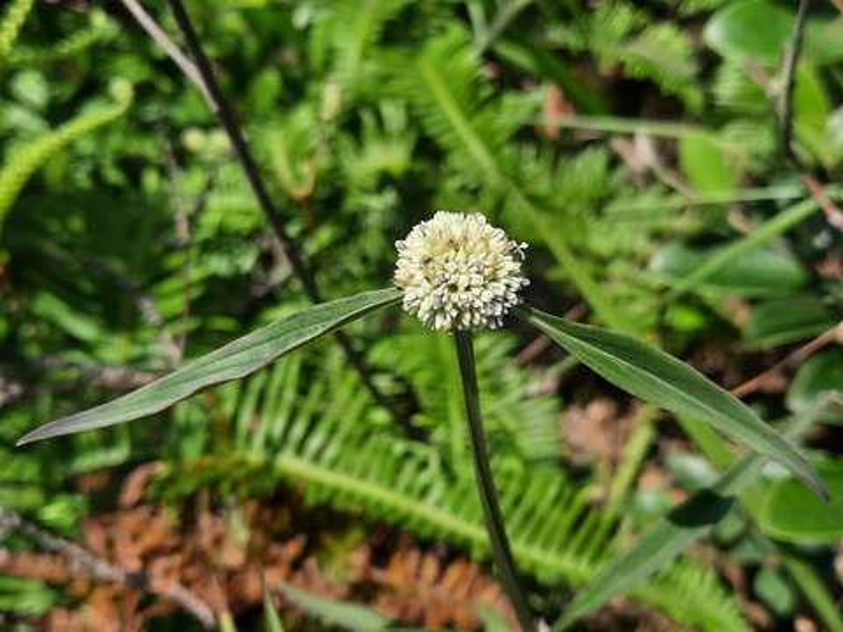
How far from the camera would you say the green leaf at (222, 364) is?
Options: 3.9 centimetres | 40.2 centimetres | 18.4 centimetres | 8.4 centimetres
18.4 centimetres
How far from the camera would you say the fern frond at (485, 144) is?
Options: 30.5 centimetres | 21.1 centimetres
30.5 centimetres
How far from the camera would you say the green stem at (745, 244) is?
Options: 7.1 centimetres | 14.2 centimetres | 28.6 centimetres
28.6 centimetres
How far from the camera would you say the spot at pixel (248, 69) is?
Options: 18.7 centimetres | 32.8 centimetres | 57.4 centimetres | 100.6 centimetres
32.8 centimetres
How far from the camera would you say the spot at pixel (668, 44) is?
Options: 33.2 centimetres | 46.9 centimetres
33.2 centimetres
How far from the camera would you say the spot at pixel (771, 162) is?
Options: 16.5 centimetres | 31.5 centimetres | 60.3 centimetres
31.5 centimetres
